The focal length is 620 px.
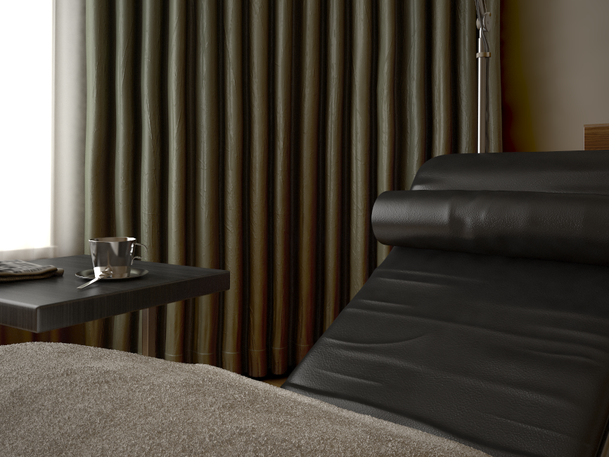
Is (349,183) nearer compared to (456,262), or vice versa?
(456,262)

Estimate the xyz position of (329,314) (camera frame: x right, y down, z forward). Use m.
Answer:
(0.09, 0.32, 2.35)

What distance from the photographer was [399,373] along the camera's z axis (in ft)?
3.80

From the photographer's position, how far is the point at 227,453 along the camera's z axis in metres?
0.50

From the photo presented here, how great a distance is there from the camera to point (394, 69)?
2.24 meters

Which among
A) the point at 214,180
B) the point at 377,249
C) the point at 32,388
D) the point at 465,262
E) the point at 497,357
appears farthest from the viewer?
the point at 377,249

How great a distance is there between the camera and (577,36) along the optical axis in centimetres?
227

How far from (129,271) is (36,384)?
0.66m

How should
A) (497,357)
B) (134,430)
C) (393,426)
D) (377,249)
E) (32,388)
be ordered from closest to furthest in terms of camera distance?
(134,430) → (32,388) → (393,426) → (497,357) → (377,249)

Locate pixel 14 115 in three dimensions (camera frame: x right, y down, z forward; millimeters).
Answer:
(-986, -382, 2058)

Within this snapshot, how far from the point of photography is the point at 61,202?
2.17m

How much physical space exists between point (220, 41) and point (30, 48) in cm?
65

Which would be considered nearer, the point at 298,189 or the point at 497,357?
the point at 497,357

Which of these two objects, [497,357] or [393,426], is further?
[497,357]

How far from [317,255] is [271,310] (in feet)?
0.88

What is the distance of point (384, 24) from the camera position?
223 cm

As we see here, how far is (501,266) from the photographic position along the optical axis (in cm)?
132

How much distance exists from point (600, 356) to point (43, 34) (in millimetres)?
1977

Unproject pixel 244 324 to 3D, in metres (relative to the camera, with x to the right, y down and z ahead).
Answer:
(-0.22, 0.35, 2.31)

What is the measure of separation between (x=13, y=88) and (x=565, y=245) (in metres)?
1.78

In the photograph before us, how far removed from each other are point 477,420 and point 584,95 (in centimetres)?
166

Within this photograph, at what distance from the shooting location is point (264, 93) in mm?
2197

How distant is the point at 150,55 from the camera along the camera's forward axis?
6.97 feet
